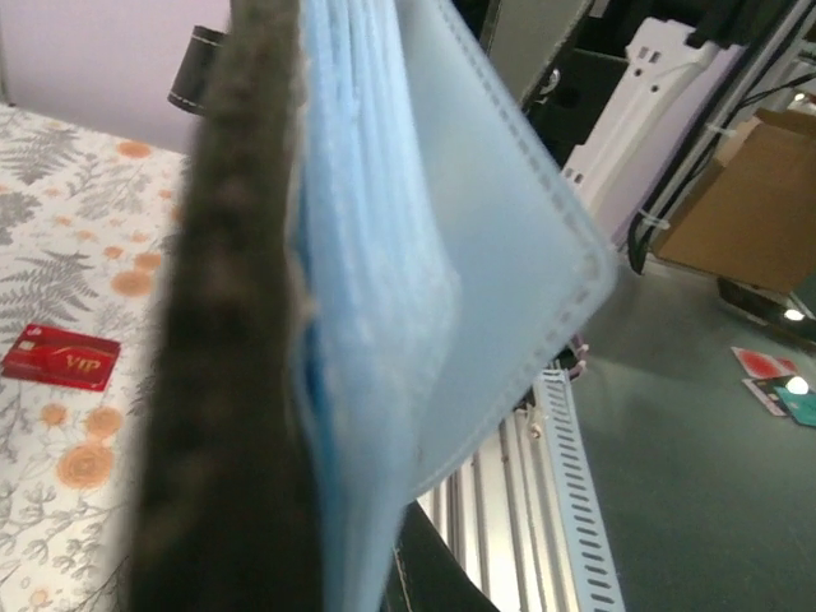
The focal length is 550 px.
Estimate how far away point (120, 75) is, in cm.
81.2
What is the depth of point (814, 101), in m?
0.70
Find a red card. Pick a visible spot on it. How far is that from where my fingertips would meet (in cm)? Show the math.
Where the fingertips would meet: pixel (336, 504), depth: about 9.5 cm
Red card: pixel (60, 356), depth: about 48.5 cm
Ahead = object depth - fingertip depth = 48.5 - 9.5 = 39.0 cm
Right of the fingertips: about -23.6 cm
Down from the fingertips: about 1.1 cm
Distance = sqrt(ahead^2 + right^2 + down^2) = sqrt(39.0^2 + (-23.6)^2 + 1.1^2) = 45.6 cm
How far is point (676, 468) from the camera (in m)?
0.55
